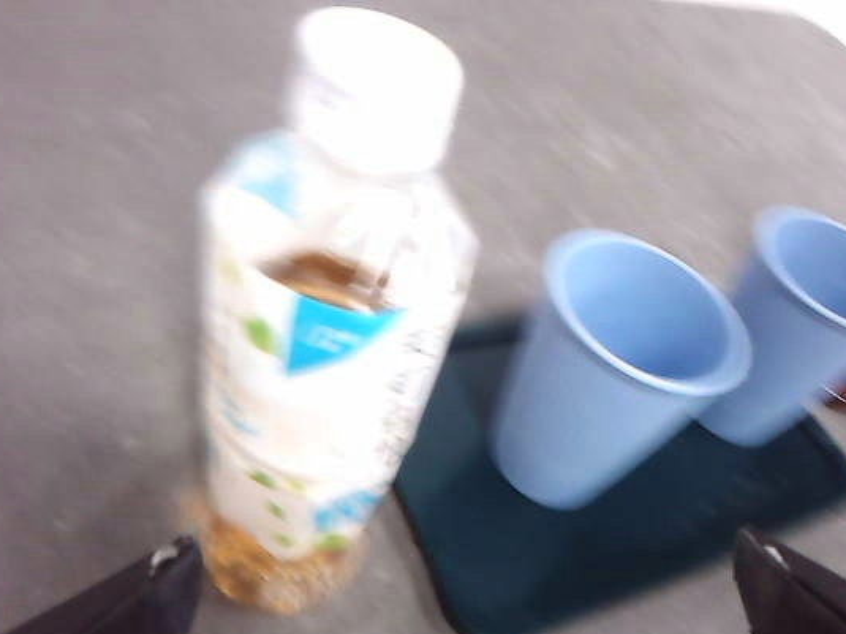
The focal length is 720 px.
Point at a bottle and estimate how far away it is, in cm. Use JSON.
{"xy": [340, 245], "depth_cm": 15.3}
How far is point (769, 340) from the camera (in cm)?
34.1
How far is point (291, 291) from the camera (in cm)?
15.1
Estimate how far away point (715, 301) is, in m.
0.297
